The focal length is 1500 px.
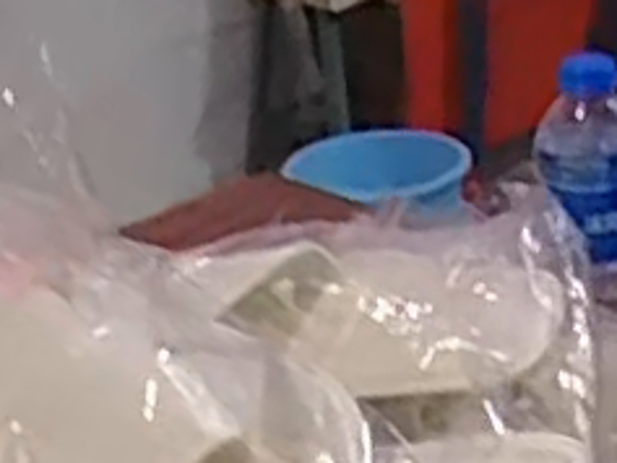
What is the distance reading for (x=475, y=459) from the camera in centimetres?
62.1

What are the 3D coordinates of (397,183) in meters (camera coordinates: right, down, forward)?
(0.153, -0.083, 2.586)

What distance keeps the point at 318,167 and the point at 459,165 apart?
262 mm

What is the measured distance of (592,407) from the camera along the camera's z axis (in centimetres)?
62.8

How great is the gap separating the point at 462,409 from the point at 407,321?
0.159 ft

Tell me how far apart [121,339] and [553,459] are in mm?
207

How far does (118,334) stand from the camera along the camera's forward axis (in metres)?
0.52

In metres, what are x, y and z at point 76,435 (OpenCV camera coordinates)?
(-0.075, 0.066, 0.485)

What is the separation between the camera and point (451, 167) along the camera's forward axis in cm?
254.2

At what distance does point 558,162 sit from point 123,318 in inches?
15.21

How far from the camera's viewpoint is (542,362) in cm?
66.4

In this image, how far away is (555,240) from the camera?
2.325 feet

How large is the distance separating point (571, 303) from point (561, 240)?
4.9 cm

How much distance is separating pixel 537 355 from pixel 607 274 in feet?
0.67

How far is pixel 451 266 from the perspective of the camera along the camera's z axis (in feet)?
2.43

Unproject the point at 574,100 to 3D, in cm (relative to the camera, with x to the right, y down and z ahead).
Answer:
(15.1, -7.5, 84.8)

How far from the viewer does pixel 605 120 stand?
85.3 cm

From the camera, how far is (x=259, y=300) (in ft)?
2.45
